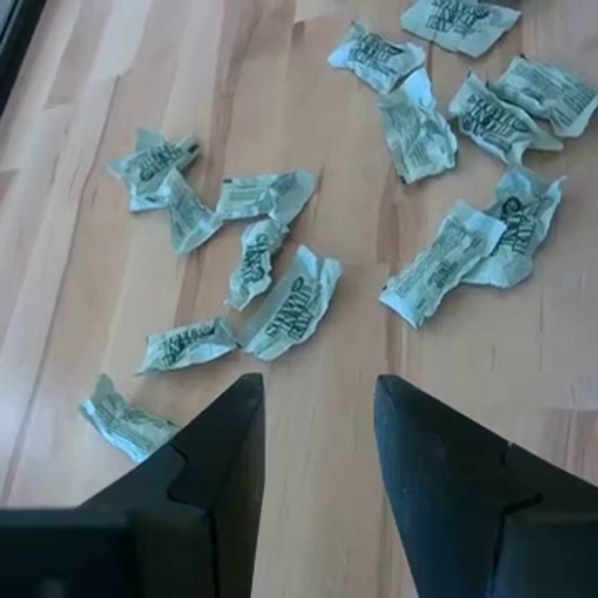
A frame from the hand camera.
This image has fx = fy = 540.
For the pale green packet located at (x=527, y=200) to come late in a sideways sweep across the picture, which side should the sweep start on, left or right? -> left
Moving sideways at a steady speed, the green-white paper packet located at (x=469, y=233) would exit the picture quickest by heading which way, right or left? -> right
Were the pale green packet located at (x=527, y=200) dragged directly toward the gripper, would it drift left or right in this view? -> left
